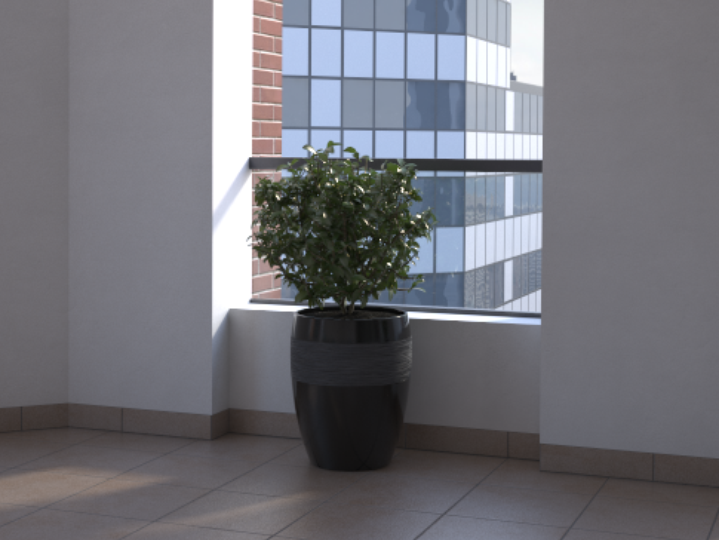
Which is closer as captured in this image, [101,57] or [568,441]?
[568,441]

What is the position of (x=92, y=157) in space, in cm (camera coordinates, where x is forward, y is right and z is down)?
(527, -107, -45)

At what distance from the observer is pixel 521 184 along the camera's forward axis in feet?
16.4

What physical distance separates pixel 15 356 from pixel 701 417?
267cm

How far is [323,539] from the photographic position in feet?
12.8

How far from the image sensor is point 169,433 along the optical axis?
525 cm

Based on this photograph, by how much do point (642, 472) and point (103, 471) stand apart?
188 cm

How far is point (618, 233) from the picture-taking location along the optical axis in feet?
14.9

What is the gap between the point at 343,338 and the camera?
4.59m

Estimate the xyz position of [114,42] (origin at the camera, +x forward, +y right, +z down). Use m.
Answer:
(5.20, -0.97, -0.91)

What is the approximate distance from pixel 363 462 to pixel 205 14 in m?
1.81

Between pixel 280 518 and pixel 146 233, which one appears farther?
pixel 146 233

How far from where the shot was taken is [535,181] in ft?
16.4

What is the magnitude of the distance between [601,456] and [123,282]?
198 centimetres

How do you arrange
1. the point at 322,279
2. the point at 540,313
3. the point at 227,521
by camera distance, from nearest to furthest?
the point at 227,521 → the point at 322,279 → the point at 540,313

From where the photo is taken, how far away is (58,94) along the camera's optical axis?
17.3 ft

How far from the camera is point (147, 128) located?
17.0ft

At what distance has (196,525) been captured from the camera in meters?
4.04

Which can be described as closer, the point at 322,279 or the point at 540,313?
the point at 322,279

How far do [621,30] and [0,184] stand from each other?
249 centimetres

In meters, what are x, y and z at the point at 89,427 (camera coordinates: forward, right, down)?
(5.38, -1.09, 0.63)

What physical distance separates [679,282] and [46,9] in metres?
2.69

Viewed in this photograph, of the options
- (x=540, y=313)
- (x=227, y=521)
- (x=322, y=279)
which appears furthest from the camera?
(x=540, y=313)
